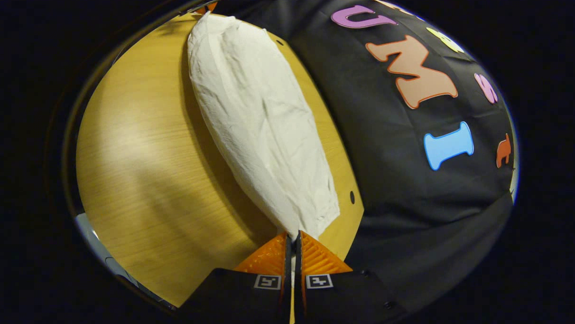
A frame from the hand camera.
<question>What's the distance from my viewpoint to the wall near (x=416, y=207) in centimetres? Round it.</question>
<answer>53 cm.</answer>
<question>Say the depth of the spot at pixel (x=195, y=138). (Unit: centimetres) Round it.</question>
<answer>15 cm.</answer>
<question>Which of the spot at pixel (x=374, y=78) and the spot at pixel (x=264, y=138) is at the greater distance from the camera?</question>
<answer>The spot at pixel (x=374, y=78).</answer>
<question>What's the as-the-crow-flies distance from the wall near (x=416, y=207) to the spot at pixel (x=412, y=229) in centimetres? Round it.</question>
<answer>18 cm.</answer>
